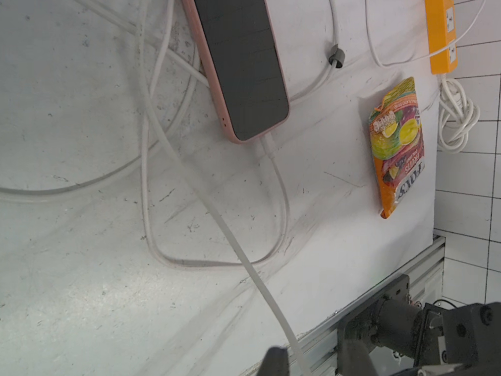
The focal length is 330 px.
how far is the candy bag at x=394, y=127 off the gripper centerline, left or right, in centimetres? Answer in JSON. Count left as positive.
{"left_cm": -12.6}
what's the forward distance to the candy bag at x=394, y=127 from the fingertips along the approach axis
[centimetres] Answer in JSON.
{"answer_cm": 35.8}
